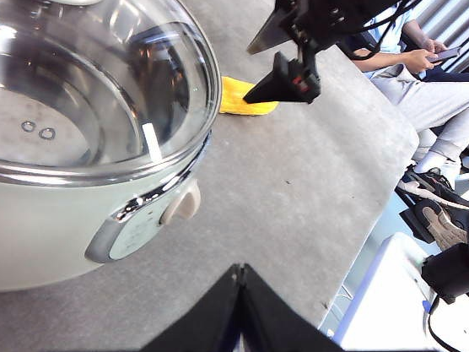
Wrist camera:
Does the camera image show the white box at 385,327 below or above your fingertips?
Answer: below
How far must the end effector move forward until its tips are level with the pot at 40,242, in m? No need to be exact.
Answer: 0.06
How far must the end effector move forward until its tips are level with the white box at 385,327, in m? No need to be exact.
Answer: 0.24
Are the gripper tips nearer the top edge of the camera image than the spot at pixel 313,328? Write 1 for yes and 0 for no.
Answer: 1
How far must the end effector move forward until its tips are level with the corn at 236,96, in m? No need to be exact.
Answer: 0.39
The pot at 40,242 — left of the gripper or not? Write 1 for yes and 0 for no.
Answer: 1
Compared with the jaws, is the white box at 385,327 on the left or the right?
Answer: right
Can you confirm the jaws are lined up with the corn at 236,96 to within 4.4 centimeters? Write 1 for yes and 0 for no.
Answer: 1
